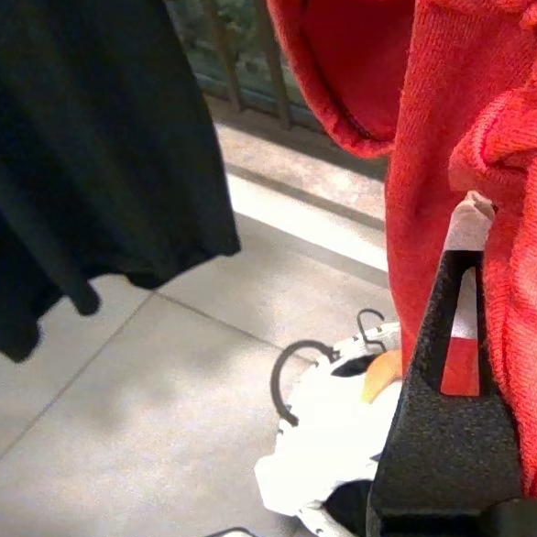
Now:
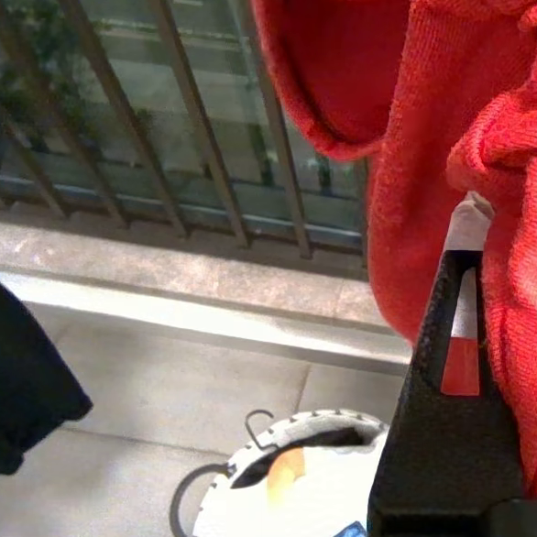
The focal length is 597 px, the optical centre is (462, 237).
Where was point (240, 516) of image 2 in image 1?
[335, 403]
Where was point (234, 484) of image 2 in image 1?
[334, 371]
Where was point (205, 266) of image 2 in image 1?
[349, 179]
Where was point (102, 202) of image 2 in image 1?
[275, 106]
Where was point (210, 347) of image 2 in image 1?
[333, 268]
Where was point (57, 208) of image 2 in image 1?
[236, 103]
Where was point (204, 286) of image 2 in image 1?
[345, 196]
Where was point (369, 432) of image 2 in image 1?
hidden
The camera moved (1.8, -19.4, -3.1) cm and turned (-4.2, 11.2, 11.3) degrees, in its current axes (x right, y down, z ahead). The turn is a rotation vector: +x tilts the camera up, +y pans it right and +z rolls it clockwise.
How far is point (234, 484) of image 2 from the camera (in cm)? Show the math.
In image 1: (334, 371)
Lens distortion: small
Without the rotation = (334, 371) rotated by (4.2, -11.2, -11.3) degrees = (235, 367)
Shift in y = 367 - 484 = -117 px
Pixels from centre = 367 - 237 = 130 px
Depth = (focal length · move down - pixels from centre · move ahead) / shift = (597 · (-19.4) - 130 · (-3.1)) / (-117) = (-11581.8 - (-403)) / (-117) = -11178.8 / (-117) = 95.5 cm
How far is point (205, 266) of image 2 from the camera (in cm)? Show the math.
In image 1: (349, 179)
Lens distortion: small
Without the rotation = (349, 179) rotated by (4.2, -11.2, -11.3) degrees = (206, 167)
Shift in y = 167 - 266 = -99 px
Pixels from centre = 167 - 237 = -70 px
Depth = (focal length · move down - pixels from centre · move ahead) / shift = (597 · (-19.4) - (-70) · (-3.1)) / (-99) = (-11581.8 - 217) / (-99) = -11798.8 / (-99) = 119.2 cm
